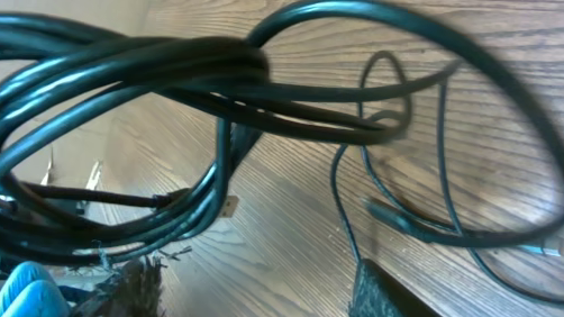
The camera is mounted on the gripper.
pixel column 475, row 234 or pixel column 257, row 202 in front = pixel column 475, row 234
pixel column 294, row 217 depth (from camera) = 377 millimetres
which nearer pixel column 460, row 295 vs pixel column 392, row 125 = pixel column 460, row 295
